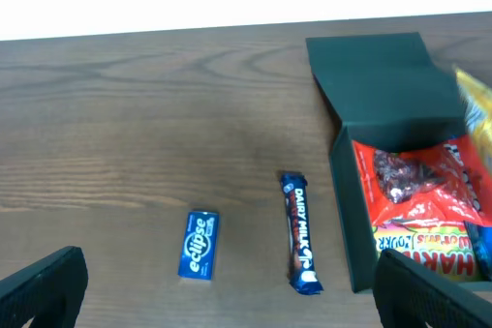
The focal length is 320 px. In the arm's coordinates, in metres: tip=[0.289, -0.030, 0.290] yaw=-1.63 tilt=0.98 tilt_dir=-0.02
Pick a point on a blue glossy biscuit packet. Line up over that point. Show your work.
Blue glossy biscuit packet: pixel (303, 278)
Spot straight below the gripper: (237, 316)
Offset right in the picture ~ 0.074 m
Offset up in the picture ~ 0.037 m
Picture right, in the arm's axes = (cos(yaw), sin(yaw)) = (cos(-1.63), sin(-1.63)) = (-0.059, -0.998)
Picture up, in the arm's axes = (-sin(yaw), cos(yaw)) = (0.998, -0.059)
Move = offset right * picture right + offset up * picture up = 0.074 * (-0.059, -0.998) + 0.037 * (0.998, -0.059) = (0.033, -0.076) m
New position = tip + move = (0.289, -0.030) + (0.033, -0.076) = (0.322, -0.106) m
Distance to move = sqrt(0.033**2 + (-0.076)**2) = 0.083 m
Lined up before the move (within 0.02 m)? 0.083 >= 0.02, so no
